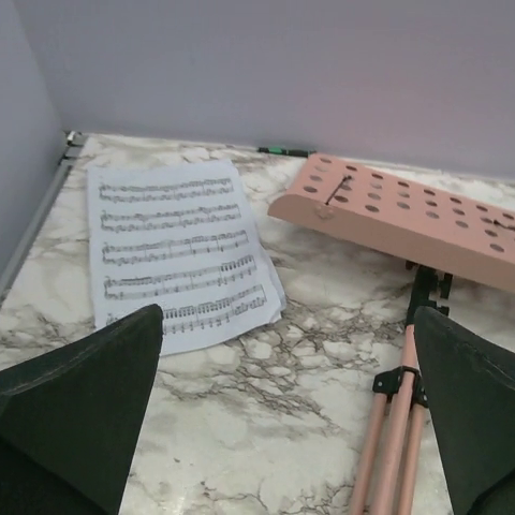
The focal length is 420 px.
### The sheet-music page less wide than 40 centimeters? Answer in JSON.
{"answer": true}

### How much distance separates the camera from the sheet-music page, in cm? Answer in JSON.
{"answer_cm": 54.6}

